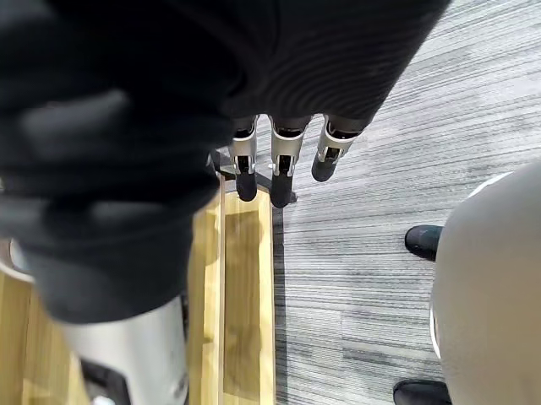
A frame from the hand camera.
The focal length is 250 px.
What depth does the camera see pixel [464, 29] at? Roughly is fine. Approximately 52 centimetres.
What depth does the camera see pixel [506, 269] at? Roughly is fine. Approximately 12 centimetres.
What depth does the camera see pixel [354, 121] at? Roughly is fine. Approximately 10 centimetres.
